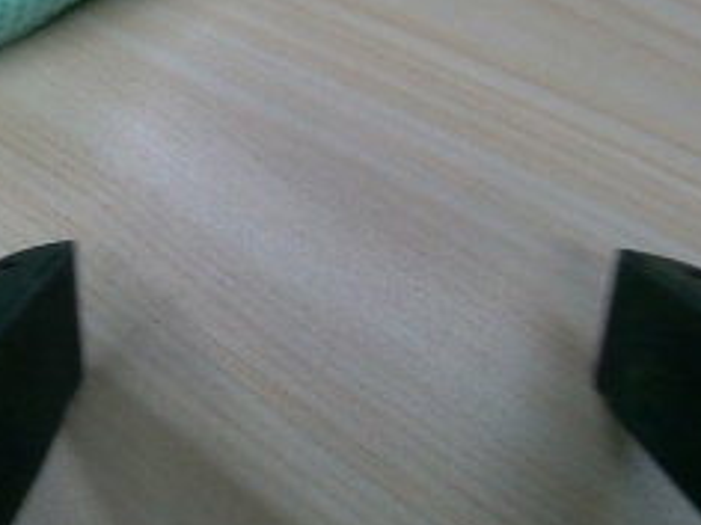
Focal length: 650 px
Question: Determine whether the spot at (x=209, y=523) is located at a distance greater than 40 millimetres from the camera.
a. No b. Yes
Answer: b.

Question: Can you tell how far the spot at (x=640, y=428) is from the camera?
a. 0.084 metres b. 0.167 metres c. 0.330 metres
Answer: a.

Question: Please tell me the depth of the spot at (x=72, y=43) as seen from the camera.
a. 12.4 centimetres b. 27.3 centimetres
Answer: a.

